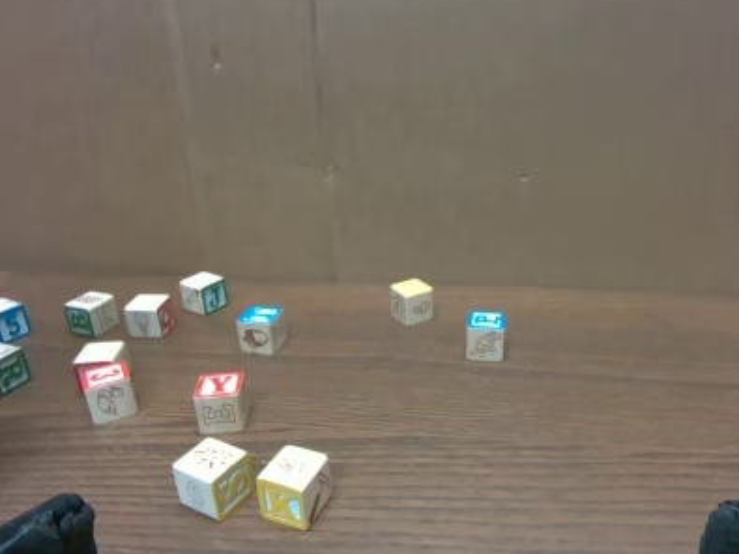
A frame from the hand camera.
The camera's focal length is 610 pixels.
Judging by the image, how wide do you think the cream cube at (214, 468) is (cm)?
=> 4.4 centimeters
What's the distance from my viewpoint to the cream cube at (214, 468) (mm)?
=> 335 millimeters
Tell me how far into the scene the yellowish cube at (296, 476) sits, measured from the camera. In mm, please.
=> 328 millimeters
